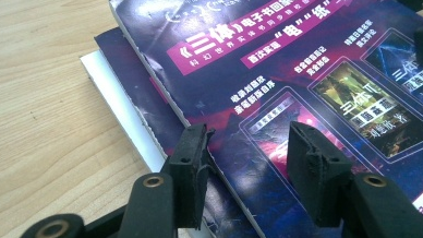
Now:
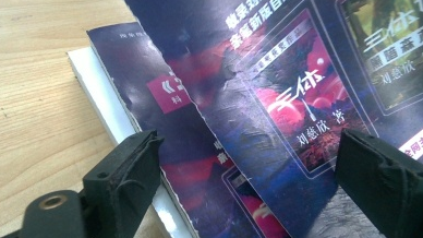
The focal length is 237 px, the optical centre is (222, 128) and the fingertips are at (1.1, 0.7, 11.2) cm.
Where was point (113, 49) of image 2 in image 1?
[118, 49]
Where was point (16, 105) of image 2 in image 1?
[42, 108]
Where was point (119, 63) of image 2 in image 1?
[124, 62]
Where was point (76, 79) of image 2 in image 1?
[90, 79]
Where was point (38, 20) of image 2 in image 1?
[53, 29]
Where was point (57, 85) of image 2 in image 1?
[74, 87]
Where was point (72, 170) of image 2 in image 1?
[93, 161]
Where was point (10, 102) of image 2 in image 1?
[37, 105]
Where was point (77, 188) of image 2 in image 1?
[104, 176]
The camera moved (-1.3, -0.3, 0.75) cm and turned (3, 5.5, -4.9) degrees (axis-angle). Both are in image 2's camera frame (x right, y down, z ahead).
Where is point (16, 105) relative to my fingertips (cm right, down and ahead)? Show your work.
In image 1: (42, 108)
Lens distortion: small
Without the rotation = (42, 108) rotated by (-3, -5.5, 4.9) degrees = (6, 102)
Disparity in x = 6 − 16 = -10 px
Pixels from centre = 6 − 222 = -216 px
Depth = (focal length × move right − pixels from centre × move ahead) / disparity = (237 × (-1.3) − (-216) × 0.75) / (-10) = (-308.1 − (-162)) / (-10) = -146.1 / (-10) = 14.6 cm
Right of the camera = (x − centre x) × depth / focal length = (16 − 222) × 14.6 / 237 = -12.7 cm
Down from the camera = (y − centre y) × depth / focal length = (105 − 128) × 14.6 / 237 = -1.4 cm
Offset = (right, down, depth) − fingertips = (-12.7, -1.4, 14.6) − (1.1, 0.7, 11.2) = (-13.8, -2.1, 3.4) cm
Would closing now pinch that exact spot? no
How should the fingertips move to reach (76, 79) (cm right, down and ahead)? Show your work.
In image 1: (90, 79)
Lens distortion: small, but there's too little parallax to triangulate reliably
Depth by eye ≈ 16.0 cm
Right of the camera ≈ -10.0 cm
Down from the camera ≈ -3.4 cm
Offset = (right, down, depth) − fingertips = (-10.0, -3.4, 16.0) − (1.1, 0.7, 11.2) = (-11.1, -4.1, 4.8) cm
Would closing now pinch that exact spot? no
